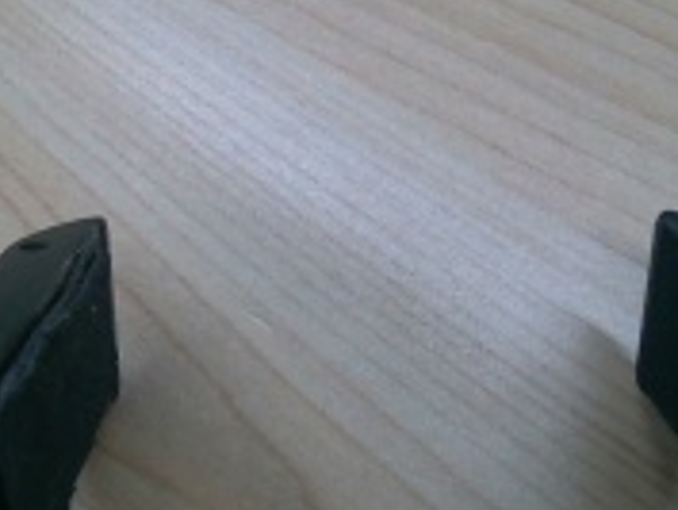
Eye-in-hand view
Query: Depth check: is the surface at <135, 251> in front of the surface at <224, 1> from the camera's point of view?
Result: yep
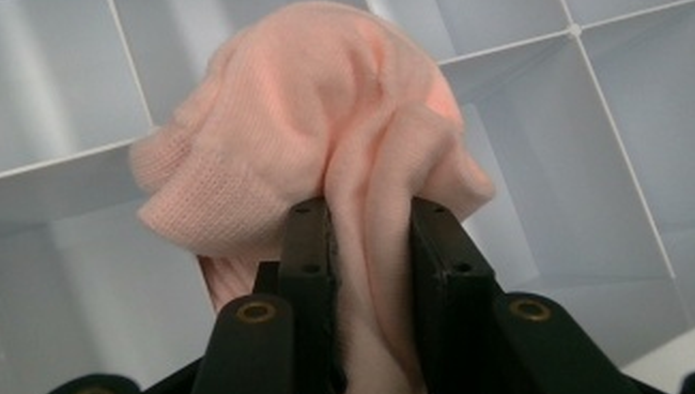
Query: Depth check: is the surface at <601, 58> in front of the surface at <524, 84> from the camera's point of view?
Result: nope
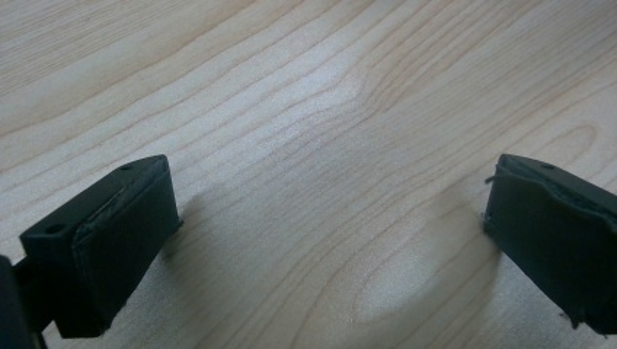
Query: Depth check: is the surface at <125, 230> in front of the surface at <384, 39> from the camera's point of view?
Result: yep
